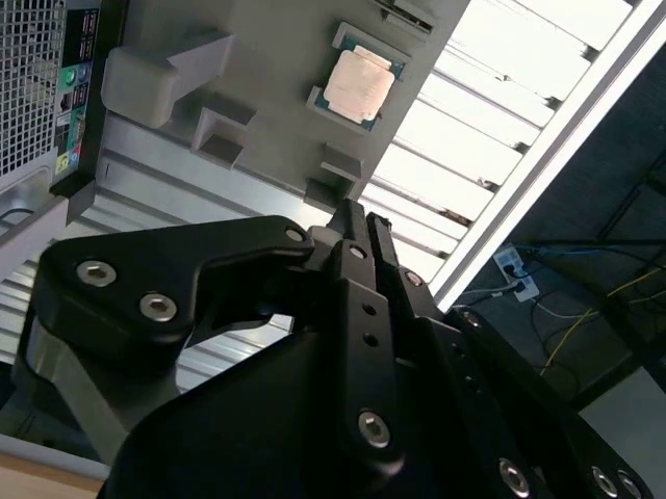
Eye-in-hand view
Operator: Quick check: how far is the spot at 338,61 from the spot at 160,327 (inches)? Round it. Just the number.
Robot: 11
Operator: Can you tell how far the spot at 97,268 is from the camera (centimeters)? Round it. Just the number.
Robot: 7
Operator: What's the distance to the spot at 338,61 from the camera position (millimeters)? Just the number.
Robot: 292
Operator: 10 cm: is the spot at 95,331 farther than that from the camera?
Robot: No.
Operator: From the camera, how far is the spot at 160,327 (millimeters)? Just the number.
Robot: 67
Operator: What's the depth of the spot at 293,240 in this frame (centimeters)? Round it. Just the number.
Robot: 11
